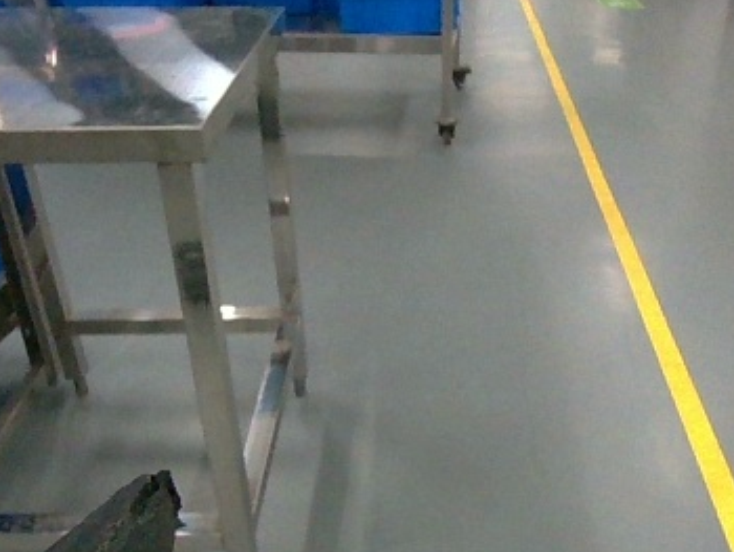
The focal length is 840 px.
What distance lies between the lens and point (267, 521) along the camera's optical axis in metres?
1.473

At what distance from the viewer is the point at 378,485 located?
60.74 inches

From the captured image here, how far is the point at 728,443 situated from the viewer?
1608 millimetres

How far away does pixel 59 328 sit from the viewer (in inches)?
68.38

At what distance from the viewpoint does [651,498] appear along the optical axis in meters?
1.483

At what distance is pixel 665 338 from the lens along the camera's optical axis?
76.99 inches

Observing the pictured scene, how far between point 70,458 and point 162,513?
1.680 metres

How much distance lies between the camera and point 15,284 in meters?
1.701

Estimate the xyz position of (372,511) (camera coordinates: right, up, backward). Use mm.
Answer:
(11, -419, -1487)

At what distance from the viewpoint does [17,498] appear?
155.9 cm

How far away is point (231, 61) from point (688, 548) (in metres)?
1.062

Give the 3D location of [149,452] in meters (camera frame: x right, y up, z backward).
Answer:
(-0.419, -0.345, -1.661)

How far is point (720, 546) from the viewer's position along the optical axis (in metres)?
1.372

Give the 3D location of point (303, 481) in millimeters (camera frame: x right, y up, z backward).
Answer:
(-117, -383, -1564)
